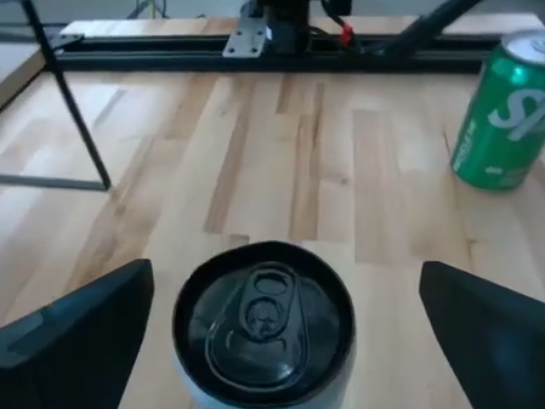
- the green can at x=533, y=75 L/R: right
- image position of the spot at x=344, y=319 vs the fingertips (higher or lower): lower
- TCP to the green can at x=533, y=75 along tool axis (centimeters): 19.0
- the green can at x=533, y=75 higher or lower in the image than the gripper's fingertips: higher
